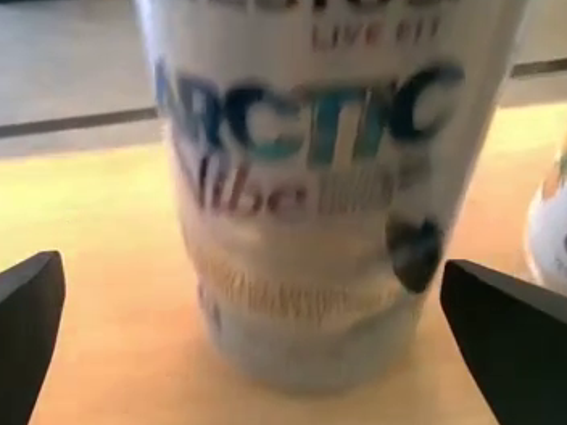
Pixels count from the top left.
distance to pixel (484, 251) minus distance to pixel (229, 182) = 3.1 inches.
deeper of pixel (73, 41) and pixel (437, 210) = Pixel (73, 41).
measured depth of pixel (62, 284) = 4.0 inches.
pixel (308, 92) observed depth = 2.4 inches.
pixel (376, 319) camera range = 4.1 inches.
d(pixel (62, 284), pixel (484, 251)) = 4.5 inches.
